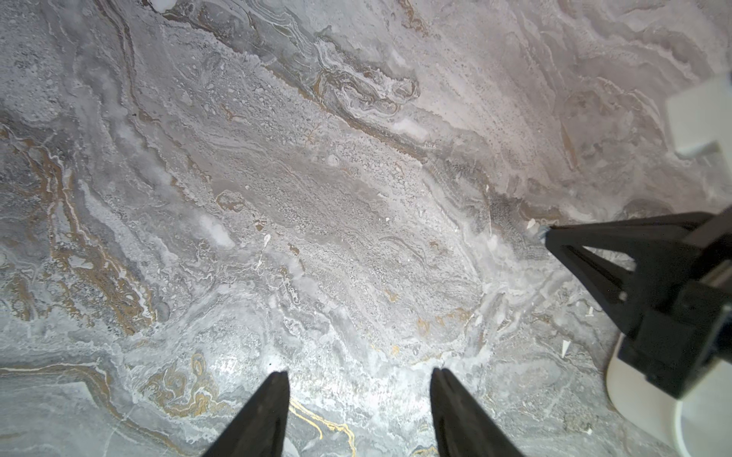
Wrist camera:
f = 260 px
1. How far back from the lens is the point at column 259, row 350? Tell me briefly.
Close to 21.5 cm.
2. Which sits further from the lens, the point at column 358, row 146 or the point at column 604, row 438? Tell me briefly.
That would be the point at column 604, row 438.
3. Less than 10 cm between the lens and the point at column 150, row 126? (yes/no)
no
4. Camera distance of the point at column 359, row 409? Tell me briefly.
23.0 cm or so.
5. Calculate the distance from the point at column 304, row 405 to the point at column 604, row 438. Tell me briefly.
33.3 cm
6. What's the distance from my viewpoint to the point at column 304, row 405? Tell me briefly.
About 22.1 cm from the camera.
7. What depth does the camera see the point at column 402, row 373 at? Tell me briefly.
23.8 cm.
